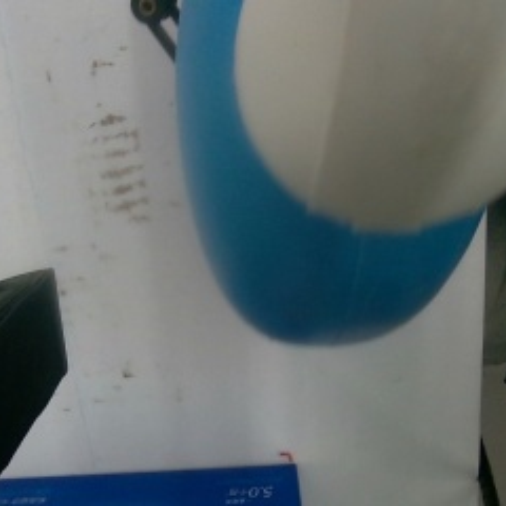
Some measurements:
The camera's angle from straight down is 13 degrees.
